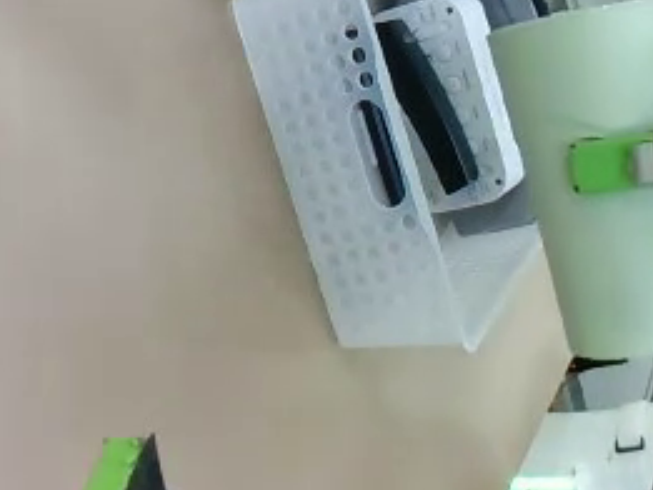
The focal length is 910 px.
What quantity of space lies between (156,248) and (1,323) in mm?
90

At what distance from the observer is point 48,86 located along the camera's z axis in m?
0.323

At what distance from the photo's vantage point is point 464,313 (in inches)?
18.73

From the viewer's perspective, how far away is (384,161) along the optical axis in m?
0.425

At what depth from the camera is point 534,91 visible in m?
0.383

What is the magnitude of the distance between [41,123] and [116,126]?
42 mm

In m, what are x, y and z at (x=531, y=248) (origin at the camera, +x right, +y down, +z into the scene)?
(0.134, 0.003, 0.583)

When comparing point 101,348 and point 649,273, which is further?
point 649,273

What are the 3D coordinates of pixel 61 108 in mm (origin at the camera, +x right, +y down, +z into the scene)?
(-99, -50, 326)

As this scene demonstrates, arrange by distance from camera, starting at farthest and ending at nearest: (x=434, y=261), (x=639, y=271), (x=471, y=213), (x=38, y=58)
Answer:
(x=471, y=213) > (x=434, y=261) > (x=639, y=271) > (x=38, y=58)

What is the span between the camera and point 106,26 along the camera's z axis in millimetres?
355

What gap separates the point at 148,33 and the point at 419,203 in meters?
0.145

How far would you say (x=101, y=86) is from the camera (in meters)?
0.347

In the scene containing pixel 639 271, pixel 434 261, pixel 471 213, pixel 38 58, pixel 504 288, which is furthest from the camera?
pixel 471 213

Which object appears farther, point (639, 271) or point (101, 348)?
point (639, 271)

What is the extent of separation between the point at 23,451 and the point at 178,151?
0.155 m

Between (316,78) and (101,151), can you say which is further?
(316,78)

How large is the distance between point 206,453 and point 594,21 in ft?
0.793

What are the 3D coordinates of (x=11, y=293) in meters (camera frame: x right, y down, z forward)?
(-0.105, 0.017, 0.290)

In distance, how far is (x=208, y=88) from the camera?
415mm

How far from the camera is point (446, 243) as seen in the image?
2.039 feet

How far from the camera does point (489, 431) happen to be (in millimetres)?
643

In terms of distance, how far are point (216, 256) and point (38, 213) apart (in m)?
0.105
